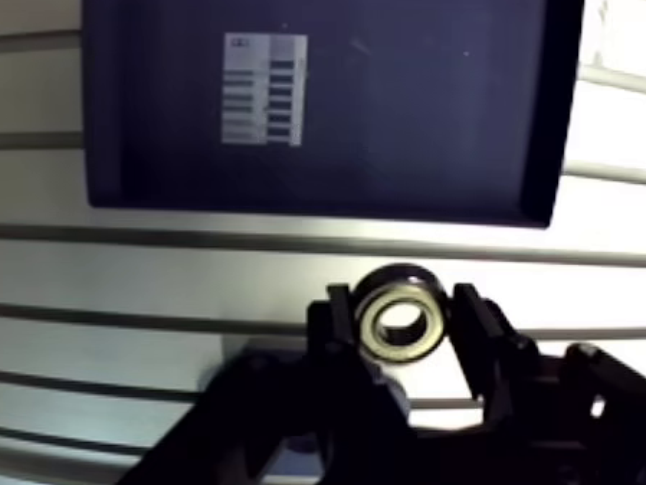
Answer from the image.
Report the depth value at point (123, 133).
22.2 centimetres
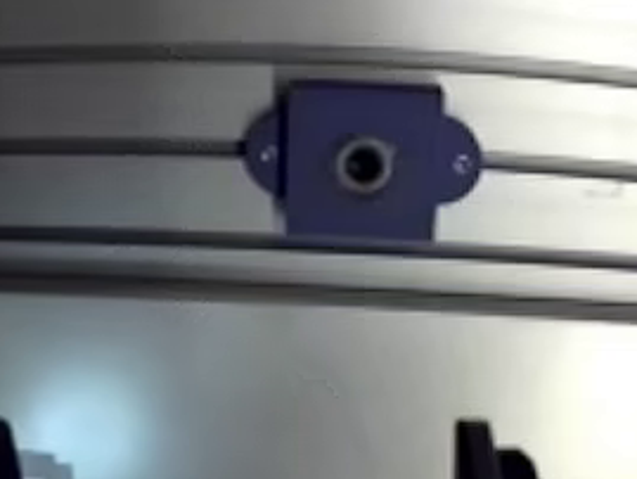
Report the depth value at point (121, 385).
50.5 centimetres
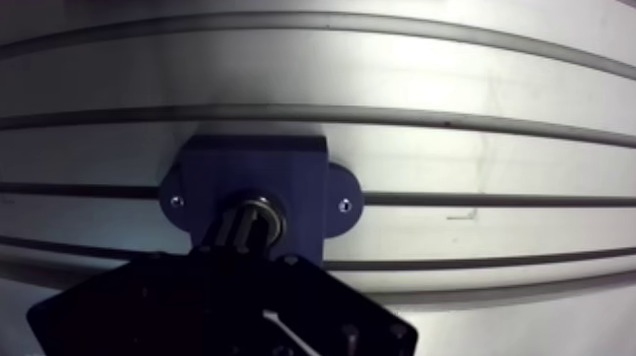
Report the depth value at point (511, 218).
23.0 centimetres
